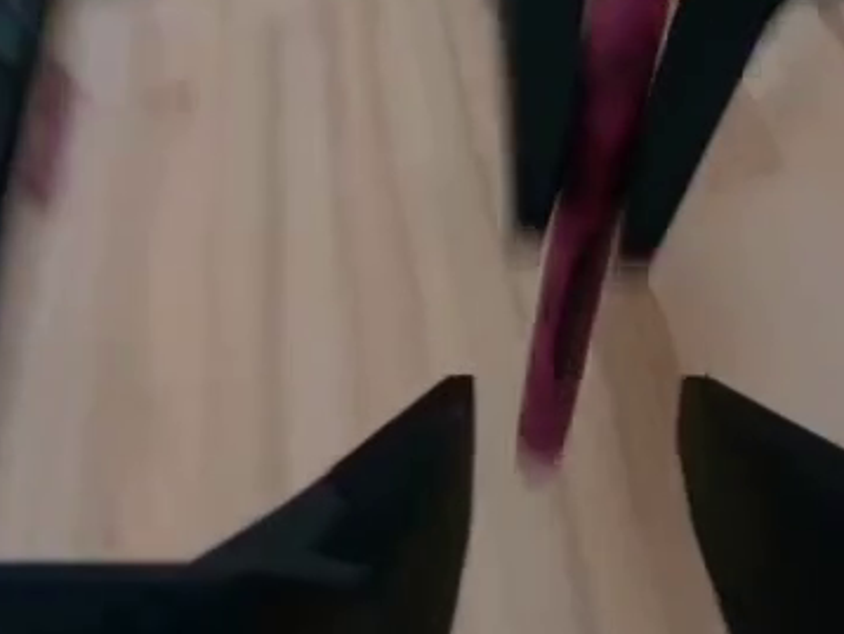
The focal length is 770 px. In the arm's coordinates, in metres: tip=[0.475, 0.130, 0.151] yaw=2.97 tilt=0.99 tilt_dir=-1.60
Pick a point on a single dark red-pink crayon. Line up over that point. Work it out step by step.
Single dark red-pink crayon: pixel (585, 182)
Spot straight below the gripper: (666, 626)
Gap right in the picture ~ 0.005 m (measured in the arm's xy plane; from this camera angle, the point appears left of the landing spot)
Gap up in the picture ~ 0.015 m
Picture right, in the arm's axes = (cos(yaw), sin(yaw)) = (cos(2.97), sin(2.97)) = (-0.985, 0.171)
Picture up, in the arm's axes = (-sin(yaw), cos(yaw)) = (-0.171, -0.985)
Move = gap right * picture right + gap up * picture up = 0.005 * (-0.985, 0.171) + 0.015 * (-0.171, -0.985) = (-0.007, -0.014) m
Goal = tip + move = (0.475, 0.130) + (-0.007, -0.014) = (0.468, 0.116) m
Distance to move = sqrt((-0.007)**2 + (-0.014)**2) = 0.016 m
Lined up before moving (within 0.02 m)? 0.016 < 0.02, so yes
